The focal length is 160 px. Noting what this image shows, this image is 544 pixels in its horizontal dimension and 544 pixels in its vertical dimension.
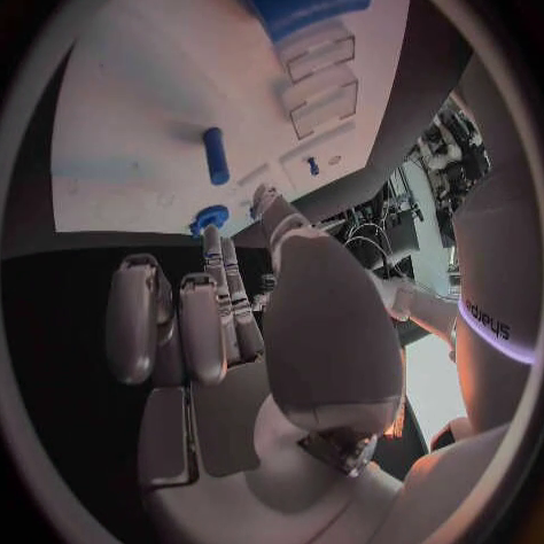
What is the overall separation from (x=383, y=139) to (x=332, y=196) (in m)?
0.22

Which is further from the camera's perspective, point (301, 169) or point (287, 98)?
point (301, 169)

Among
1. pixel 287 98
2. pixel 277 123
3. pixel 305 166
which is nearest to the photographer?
pixel 287 98

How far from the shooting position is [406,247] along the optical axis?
1131 mm

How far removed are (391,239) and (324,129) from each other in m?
1.50

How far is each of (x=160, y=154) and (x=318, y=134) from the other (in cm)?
17.9

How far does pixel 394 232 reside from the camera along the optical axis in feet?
3.90

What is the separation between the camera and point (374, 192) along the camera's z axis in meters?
0.51

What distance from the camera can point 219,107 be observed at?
9.6 centimetres

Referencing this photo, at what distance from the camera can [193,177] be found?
16.0 cm

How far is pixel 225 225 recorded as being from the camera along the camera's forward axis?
1.143 ft

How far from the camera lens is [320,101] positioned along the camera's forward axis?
0.10 m

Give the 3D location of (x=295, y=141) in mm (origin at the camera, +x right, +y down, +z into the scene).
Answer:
(30, -130, 166)

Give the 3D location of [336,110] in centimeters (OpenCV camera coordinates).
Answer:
(6.4, -12.7, 11.3)

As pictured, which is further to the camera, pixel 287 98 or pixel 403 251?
pixel 403 251

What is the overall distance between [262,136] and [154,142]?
10.9 cm

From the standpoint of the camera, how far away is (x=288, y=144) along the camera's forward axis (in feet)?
0.55

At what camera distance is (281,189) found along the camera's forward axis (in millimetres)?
270

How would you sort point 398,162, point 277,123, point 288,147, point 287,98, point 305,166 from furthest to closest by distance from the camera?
point 398,162 > point 305,166 > point 288,147 > point 277,123 > point 287,98

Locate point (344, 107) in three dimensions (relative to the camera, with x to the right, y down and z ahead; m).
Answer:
(0.071, -0.128, 0.108)

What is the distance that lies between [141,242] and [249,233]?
31.9cm

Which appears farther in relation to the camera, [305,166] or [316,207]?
[316,207]

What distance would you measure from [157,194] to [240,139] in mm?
117
